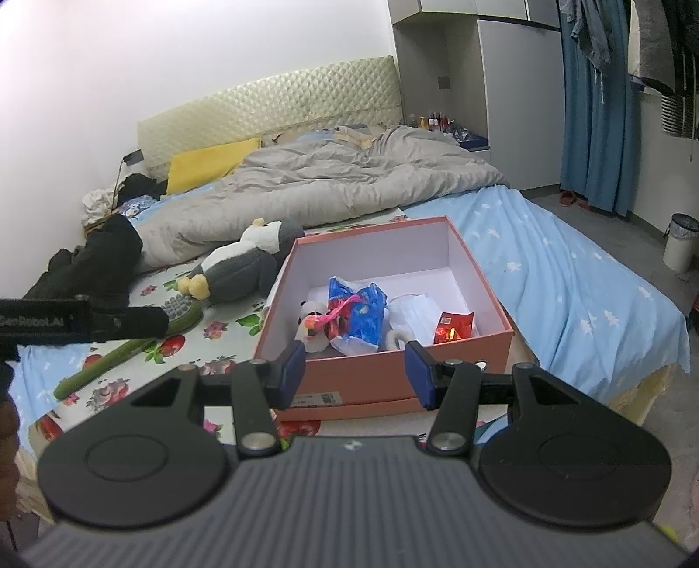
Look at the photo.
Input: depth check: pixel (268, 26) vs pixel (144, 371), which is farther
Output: Pixel (268, 26)
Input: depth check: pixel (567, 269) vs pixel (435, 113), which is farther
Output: Pixel (435, 113)
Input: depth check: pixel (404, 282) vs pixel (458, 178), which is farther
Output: Pixel (458, 178)
